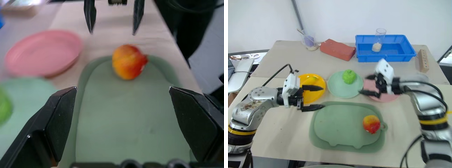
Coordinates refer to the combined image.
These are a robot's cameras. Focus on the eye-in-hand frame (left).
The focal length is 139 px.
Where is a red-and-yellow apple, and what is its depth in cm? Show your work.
Location: (128, 61)
Edge pixels: (114, 50), (140, 73)
Apparent size = √((140 − 114)² + (73 − 50)²) = 35 px
Actual size ≈ 6.7 cm
Distance from the camera = focal length × actual size / apparent size = 139 × 6.7 / 35 = 26.6 cm
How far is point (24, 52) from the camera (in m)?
0.373
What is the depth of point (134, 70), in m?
0.264
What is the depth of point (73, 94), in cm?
9.6
